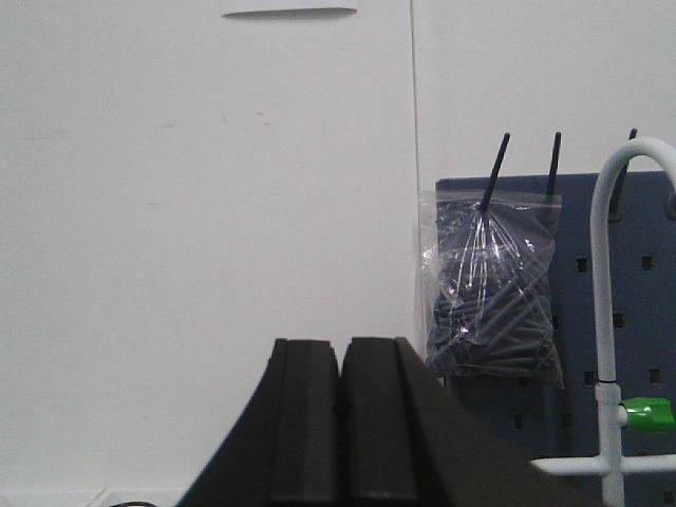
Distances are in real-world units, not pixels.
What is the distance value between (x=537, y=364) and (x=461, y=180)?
27.7 centimetres

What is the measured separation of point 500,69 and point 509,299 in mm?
351

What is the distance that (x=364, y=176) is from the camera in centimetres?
78.8

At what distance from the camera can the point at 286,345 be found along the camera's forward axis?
4.21 inches

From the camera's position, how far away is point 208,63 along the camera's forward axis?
0.80 metres

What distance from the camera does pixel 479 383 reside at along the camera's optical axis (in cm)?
73.7

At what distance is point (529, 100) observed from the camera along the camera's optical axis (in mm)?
796

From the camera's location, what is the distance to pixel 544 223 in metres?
0.74

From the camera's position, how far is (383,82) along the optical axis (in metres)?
0.80

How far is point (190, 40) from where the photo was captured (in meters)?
0.80

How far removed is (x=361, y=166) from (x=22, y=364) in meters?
0.58

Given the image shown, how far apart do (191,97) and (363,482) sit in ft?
2.60

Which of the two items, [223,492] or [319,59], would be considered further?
[319,59]

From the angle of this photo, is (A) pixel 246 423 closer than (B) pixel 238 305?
Yes

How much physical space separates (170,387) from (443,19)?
68.1cm

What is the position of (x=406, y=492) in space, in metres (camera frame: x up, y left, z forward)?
(-0.035, -0.009, 0.072)

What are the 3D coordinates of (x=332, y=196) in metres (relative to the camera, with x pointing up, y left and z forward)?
(0.061, 0.010, 0.786)

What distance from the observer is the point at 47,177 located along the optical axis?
788 millimetres

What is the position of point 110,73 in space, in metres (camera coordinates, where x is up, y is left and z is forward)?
(0.246, 0.342, 0.794)

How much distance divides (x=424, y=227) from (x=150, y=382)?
0.46 metres
